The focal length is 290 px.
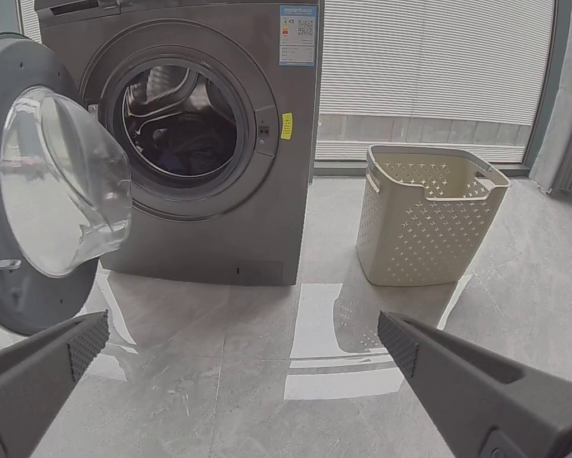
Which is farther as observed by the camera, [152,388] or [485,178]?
[485,178]

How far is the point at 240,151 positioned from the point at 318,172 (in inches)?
34.25

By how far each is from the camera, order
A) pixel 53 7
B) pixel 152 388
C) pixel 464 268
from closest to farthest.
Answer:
pixel 53 7 → pixel 152 388 → pixel 464 268

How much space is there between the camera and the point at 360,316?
793mm

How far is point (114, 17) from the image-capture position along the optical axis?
0.389 m

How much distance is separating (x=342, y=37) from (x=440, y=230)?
0.864 m

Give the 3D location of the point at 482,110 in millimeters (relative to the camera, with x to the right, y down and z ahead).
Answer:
(1079, -576, 1347)

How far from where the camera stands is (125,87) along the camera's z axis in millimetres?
487

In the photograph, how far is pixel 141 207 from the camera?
666 millimetres

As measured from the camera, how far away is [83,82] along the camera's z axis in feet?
1.518

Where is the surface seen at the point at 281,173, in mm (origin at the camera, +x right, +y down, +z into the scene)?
(-8, -118, 621)

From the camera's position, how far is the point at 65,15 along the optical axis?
14.44 inches

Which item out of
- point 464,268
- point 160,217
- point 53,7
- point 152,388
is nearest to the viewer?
point 53,7

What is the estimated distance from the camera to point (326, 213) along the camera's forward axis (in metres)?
1.175

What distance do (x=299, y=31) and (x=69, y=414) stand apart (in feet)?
2.977

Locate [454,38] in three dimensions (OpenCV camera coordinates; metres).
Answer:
(0.831, -0.833, 1.093)

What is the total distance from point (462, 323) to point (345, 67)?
41.42 inches

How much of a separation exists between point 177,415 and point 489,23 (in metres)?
1.881

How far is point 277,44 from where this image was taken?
1.495 ft

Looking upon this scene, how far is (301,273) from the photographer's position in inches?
35.84

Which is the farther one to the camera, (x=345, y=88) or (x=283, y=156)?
(x=345, y=88)

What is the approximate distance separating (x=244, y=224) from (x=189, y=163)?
212 millimetres

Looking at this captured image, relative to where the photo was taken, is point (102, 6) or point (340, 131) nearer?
point (102, 6)
